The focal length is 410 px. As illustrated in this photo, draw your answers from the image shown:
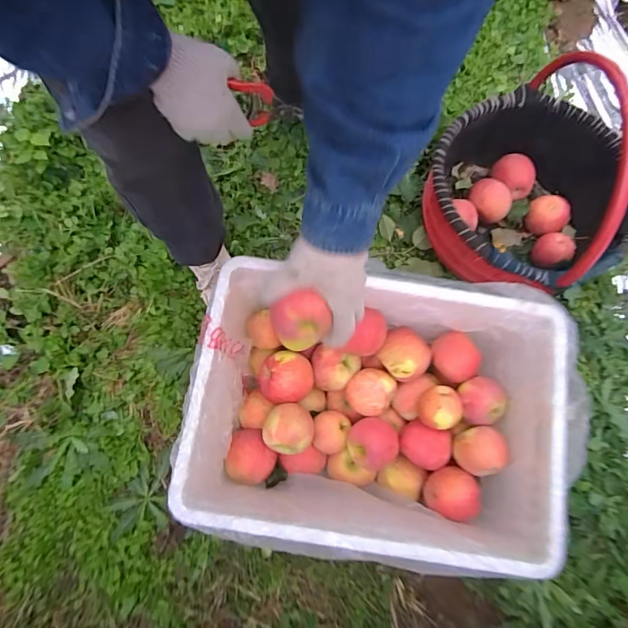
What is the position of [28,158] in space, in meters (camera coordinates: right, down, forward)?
(-0.579, -0.315, 0.863)

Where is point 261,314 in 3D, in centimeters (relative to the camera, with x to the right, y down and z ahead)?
(-8.7, 0.1, 68.4)

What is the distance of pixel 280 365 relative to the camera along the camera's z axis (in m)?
0.659

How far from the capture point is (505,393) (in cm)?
63.0

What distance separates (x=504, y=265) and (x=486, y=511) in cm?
39.0

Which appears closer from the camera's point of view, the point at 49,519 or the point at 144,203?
the point at 144,203

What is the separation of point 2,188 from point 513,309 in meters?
1.012

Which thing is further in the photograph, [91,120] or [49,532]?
[49,532]

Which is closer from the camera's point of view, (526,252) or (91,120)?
(91,120)

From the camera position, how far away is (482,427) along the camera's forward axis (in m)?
0.623

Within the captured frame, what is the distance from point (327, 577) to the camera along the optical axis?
706 millimetres

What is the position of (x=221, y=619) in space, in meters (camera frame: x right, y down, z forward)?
(-0.155, 0.515, 0.694)

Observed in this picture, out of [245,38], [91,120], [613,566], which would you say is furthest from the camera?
[245,38]

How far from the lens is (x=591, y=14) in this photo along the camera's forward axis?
110.6 cm

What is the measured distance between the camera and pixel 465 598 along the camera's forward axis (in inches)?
29.07

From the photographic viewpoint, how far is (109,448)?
0.776m

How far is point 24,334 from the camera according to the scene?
0.812m

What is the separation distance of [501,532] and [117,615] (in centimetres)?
63.6

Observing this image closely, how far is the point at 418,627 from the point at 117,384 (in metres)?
0.701

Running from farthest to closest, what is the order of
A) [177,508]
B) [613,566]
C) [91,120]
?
[613,566] > [177,508] > [91,120]

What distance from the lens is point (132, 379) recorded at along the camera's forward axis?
2.630ft

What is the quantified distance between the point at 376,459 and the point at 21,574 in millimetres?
657

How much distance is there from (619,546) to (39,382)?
3.686 ft
